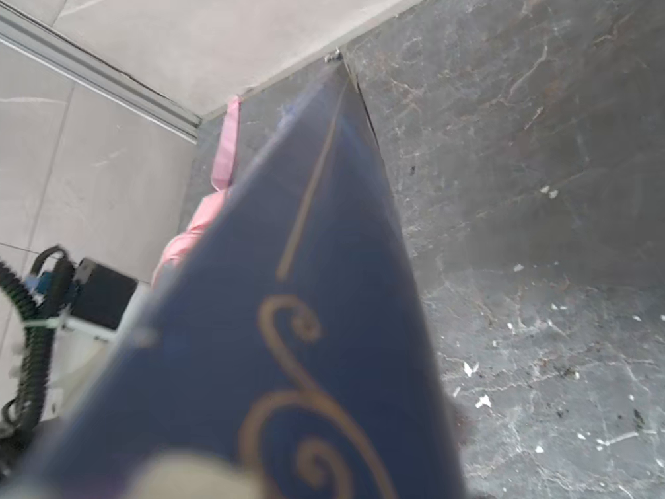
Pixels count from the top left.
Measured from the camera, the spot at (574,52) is 12 in away.
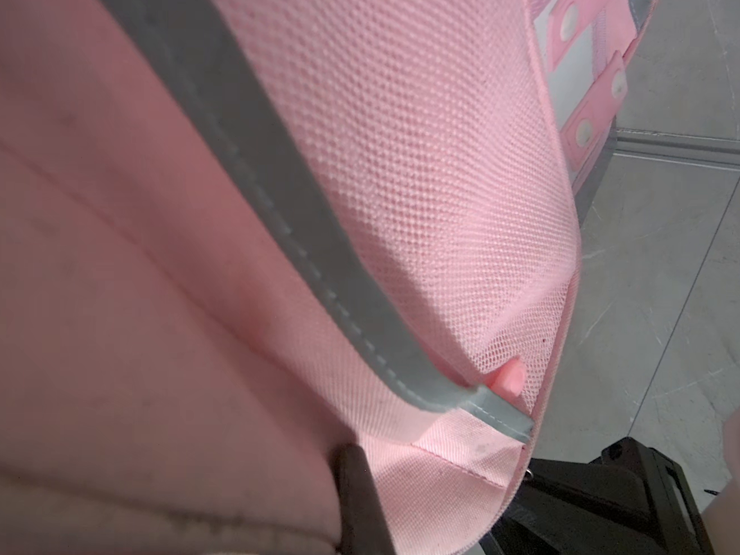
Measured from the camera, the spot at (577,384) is 30 in away.
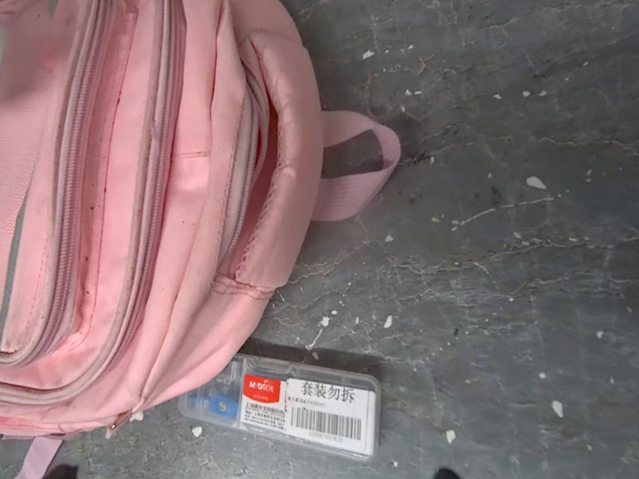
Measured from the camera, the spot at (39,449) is 12 in away.
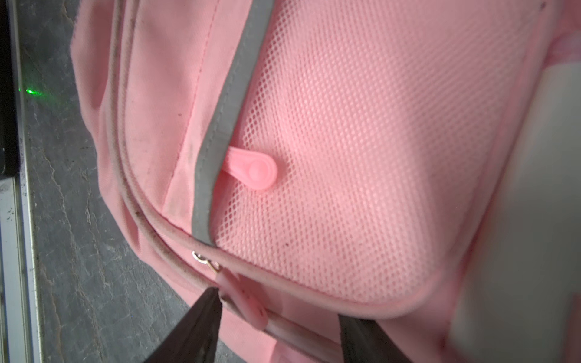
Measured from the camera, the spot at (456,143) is 3 in away.
